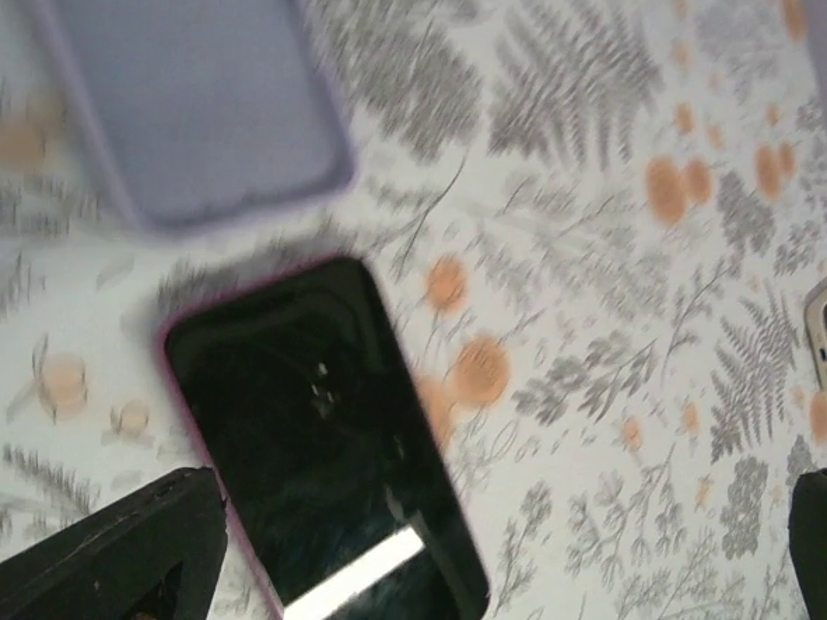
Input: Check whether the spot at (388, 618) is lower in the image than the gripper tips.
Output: Yes
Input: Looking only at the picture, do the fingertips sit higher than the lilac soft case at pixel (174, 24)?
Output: No
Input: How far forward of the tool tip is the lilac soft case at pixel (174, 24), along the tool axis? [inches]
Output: 4.8 inches
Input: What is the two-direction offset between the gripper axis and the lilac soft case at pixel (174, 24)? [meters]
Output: Left by 0.100 meters and up by 0.065 meters
